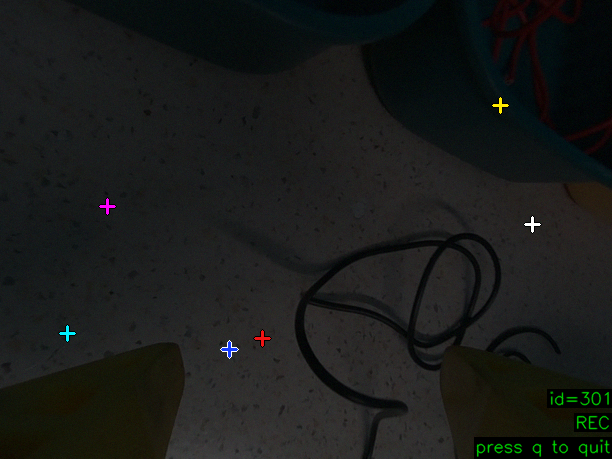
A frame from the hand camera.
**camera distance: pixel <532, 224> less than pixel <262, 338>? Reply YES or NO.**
NO

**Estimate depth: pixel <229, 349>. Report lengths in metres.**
0.146 metres

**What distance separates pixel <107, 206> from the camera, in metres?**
0.125 metres

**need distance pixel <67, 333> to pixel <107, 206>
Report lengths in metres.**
0.043 metres

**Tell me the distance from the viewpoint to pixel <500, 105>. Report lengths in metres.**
0.123 metres

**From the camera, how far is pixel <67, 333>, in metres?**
0.120 metres

